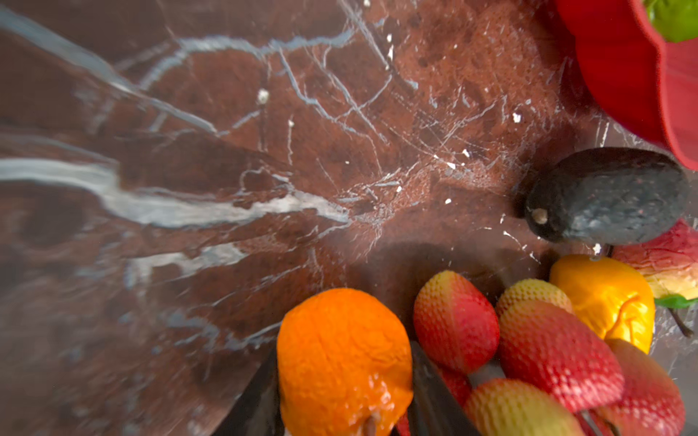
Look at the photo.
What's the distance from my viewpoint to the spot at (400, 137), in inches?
I'd say 4.5in.
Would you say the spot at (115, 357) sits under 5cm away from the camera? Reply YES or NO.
NO
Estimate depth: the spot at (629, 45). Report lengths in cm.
I'd estimate 10.4cm.
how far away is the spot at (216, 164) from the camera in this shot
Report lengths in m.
I'd estimate 0.089m.
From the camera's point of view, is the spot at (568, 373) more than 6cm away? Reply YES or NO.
YES
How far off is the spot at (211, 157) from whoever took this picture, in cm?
Somewhere near 8.8cm.
